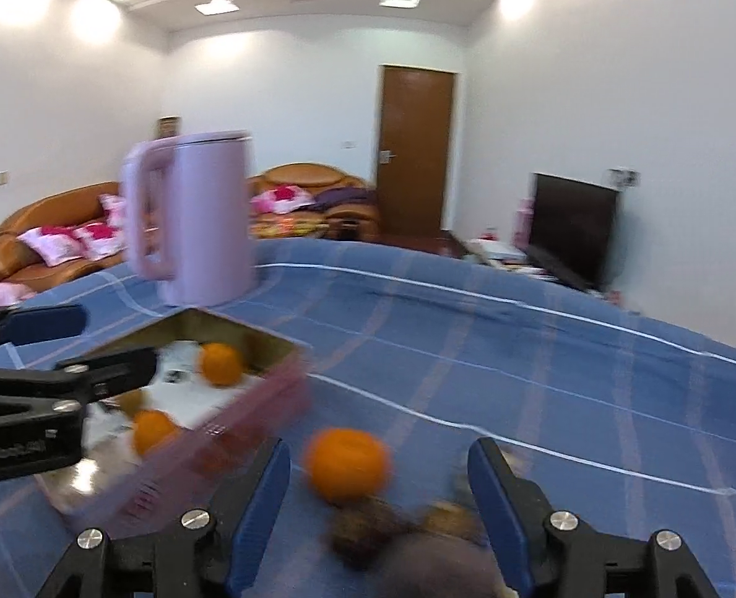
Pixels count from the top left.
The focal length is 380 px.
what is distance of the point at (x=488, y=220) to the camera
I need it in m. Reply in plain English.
Around 3.16 m.
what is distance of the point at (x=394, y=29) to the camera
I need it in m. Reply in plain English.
Around 3.57 m.
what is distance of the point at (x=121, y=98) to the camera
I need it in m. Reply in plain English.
Around 2.87 m.
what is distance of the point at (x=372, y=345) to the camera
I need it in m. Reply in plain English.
Around 0.36 m.
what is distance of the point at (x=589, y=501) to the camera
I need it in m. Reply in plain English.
Around 0.18 m.
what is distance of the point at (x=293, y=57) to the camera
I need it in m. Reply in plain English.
Around 3.64 m.
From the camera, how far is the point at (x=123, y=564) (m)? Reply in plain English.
About 0.05 m from the camera.
